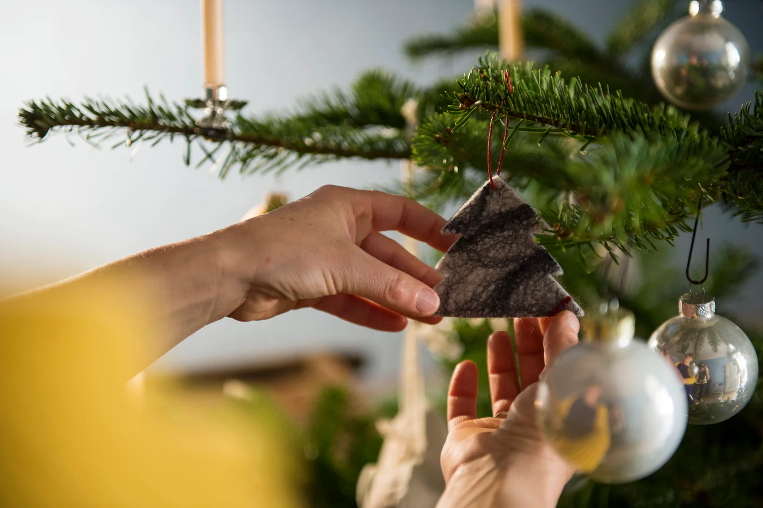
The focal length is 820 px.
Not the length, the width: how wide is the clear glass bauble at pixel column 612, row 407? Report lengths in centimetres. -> 6.3
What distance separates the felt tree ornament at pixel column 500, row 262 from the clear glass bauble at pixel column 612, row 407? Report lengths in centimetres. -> 16.5
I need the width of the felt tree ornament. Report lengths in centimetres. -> 7.8
